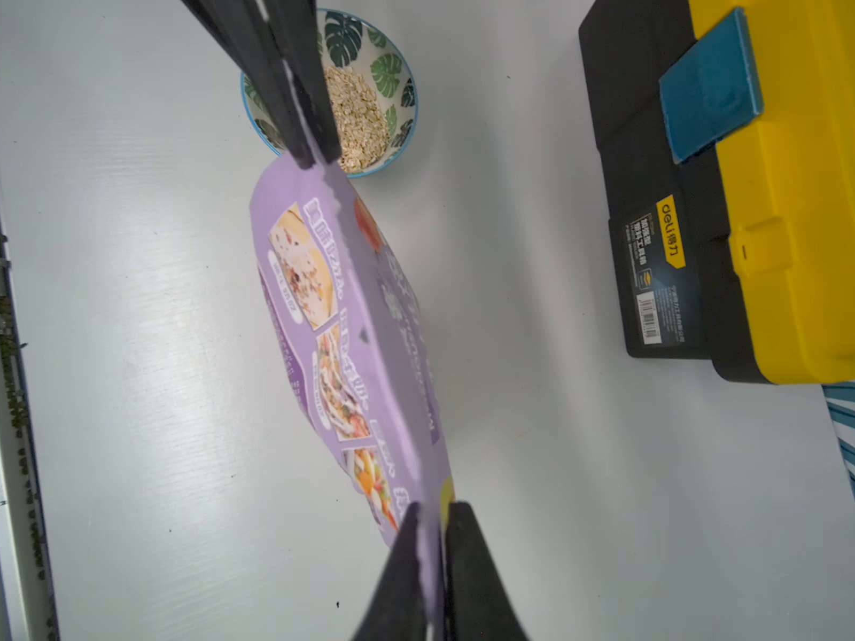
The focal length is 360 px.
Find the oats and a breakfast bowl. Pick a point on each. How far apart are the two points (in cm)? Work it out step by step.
Oats: pixel (359, 123), depth ~ 28.1 cm
Breakfast bowl: pixel (389, 69), depth ~ 27.9 cm
Gap across the image ~ 4.5 cm
Depth gap = 28.1 - 27.9 = 0.2 cm
Total distance = sqrt(gap across the image**2 + depth gap**2) = sqrt(4.5**2 + 0.2**2) = 4.5 cm
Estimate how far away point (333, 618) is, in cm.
26.9
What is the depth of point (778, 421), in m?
0.384
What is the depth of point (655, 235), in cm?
30.0
